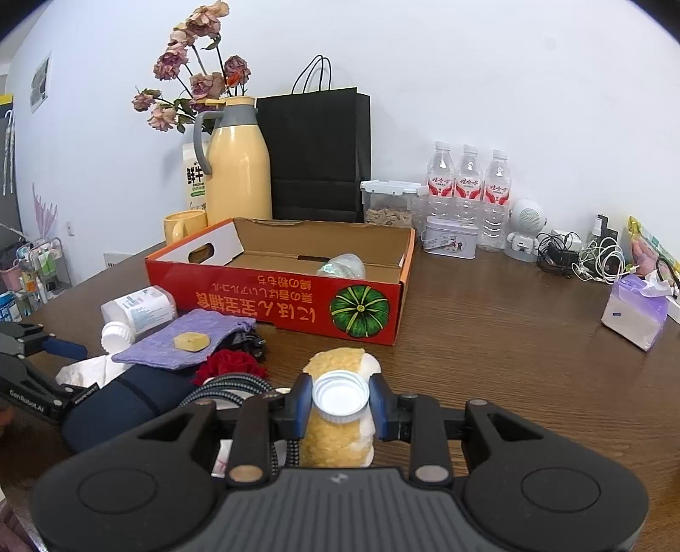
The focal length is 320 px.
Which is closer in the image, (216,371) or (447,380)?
(216,371)

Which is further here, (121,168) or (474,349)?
(121,168)

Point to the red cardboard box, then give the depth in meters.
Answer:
[276, 293], 0.326 meters

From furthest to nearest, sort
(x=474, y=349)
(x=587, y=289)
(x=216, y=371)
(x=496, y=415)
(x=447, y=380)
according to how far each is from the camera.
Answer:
(x=587, y=289), (x=474, y=349), (x=447, y=380), (x=216, y=371), (x=496, y=415)

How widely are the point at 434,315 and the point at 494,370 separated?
0.12m

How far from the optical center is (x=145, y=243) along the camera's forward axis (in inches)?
41.51

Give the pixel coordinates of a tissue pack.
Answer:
[633, 312]

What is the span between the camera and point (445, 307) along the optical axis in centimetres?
40.6

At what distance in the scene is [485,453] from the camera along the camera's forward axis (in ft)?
0.22

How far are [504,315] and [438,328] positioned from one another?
0.11 m

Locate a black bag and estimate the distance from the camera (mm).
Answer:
[317,157], 616 mm

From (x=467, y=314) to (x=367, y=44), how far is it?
654 mm

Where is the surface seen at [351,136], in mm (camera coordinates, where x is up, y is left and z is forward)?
(338, -22, 566)

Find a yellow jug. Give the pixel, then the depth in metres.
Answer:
(238,170), 0.541 metres

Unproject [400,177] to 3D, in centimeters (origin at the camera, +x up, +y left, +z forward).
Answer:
(30.1, -13.9, 68.5)

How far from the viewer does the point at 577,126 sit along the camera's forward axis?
18.78 inches

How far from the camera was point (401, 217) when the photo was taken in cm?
59.1

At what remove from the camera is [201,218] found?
0.59m

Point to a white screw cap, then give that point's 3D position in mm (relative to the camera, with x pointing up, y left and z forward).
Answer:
(340, 393), at (-38, 0, 134)

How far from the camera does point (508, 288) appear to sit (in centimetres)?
46.7

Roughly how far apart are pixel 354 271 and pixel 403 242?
16.1cm

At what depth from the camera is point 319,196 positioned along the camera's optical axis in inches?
25.64
